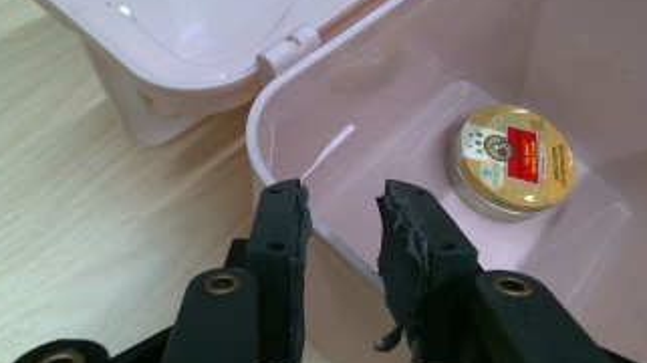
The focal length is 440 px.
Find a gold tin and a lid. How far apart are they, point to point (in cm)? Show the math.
Gold tin: at (508, 168), depth ≈ 24.7 cm
Lid: at (182, 13), depth ≈ 18.0 cm
Difference across the image ≈ 17.6 cm
Depth difference = 24.7 - 18.0 = 6.7 cm
Total distance = √(difference across the image² + depth difference²) = √(17.6² + 6.7²) = 18.8 cm
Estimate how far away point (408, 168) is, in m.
0.267
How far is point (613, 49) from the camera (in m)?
0.230
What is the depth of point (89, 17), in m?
0.163
